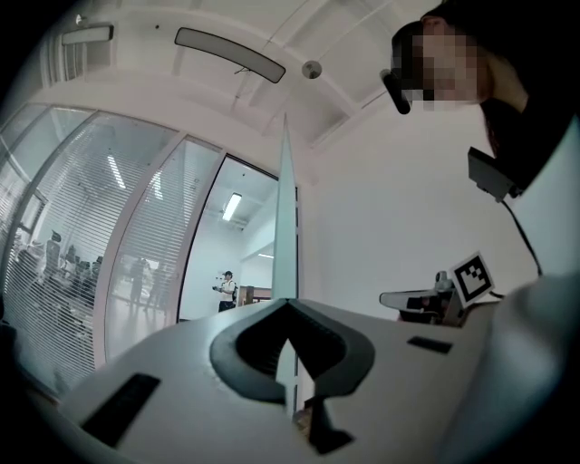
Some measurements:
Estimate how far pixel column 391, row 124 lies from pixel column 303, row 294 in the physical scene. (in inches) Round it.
Roughly 81 in.

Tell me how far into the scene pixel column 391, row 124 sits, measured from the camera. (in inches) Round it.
Approximately 43 in.

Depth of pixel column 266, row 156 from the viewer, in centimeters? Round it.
Its depth is about 144 cm.

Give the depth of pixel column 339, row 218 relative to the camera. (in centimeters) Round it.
Pixel column 339, row 218 sits about 133 cm away.

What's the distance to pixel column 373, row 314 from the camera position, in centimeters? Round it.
Looks like 82 cm.

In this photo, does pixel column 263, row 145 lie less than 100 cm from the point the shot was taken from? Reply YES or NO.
NO

